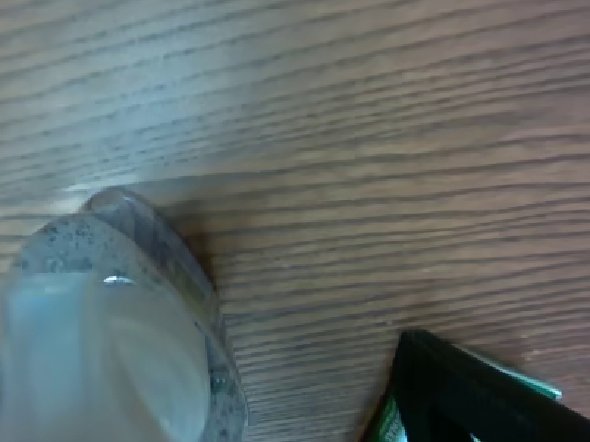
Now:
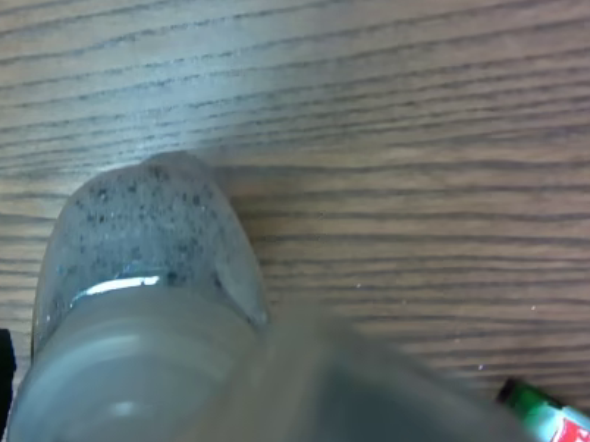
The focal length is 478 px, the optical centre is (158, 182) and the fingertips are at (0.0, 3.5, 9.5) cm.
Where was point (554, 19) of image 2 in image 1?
[414, 40]
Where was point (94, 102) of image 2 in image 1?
[55, 135]
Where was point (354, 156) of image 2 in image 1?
[271, 161]
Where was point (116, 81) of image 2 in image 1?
[72, 117]
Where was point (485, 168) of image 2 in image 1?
[375, 161]
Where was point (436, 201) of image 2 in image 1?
[341, 192]
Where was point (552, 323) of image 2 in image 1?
[441, 281]
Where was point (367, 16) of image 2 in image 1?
[269, 49]
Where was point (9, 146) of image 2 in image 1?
out of view
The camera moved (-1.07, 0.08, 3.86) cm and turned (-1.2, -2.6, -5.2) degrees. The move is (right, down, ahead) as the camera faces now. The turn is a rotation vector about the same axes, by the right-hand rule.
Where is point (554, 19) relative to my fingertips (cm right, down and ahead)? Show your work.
In image 1: (414, 40)
Lens distortion: small
Corrected for the turn = (414, 40) rotated by (1.2, 2.6, 5.2) degrees = (457, 51)
Disparity in x = 457 − 554 = -97 px
Pixels from centre = 457 − 158 = 299 px
Depth = (focal length × move right − pixels from centre × move ahead) / disparity = (478 × (-1.07) − 299 × 3.86) / (-97) = (-511.46 − 1154.14) / (-97) = -1665.6 / (-97) = 17.2 cm
Right of the camera ≈ 14.4 cm
Down from the camera ≈ -5.9 cm
From the fingertips = (right, down, depth) − fingertips = (14.4, -5.9, 17.2) − (0.0, 3.5, 9.5) = (14.4, -9.4, 7.7) cm
Would the fingertips close on that exact spot? no
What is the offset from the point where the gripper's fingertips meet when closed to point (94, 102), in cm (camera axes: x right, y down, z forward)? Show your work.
In image 1: (55, 135)
Lens distortion: small
Corrected for the turn = (55, 135) rotated by (1.2, 2.6, 5.2) degrees = (82, 117)
Disparity in y = 117 − 102 = 15 px
Pixels from centre = 117 − 182 = -65 px
Depth = (focal length × move down − pixels from centre × move ahead) / disparity = (478 × 0.08 − (-65) × 3.86) / 15 = (38.24 − (-250.9)) / 15 = 289.14 / 15 = 19.3 cm
Right of the camera = (x − centre x) × depth / focal length = (94 − 158) × 19.3 / 478 = -2.6 cm
Down from the camera = (y − centre y) × depth / focal length = (102 − 182) × 19.3 / 478 = -3.2 cm
From the fingertips = (right, down, depth) − fingertips = (-2.6, -3.2, 19.3) − (0.0, 3.5, 9.5) = (-2.6, -6.7, 9.8) cm
Would the fingertips close on that exact spot? no
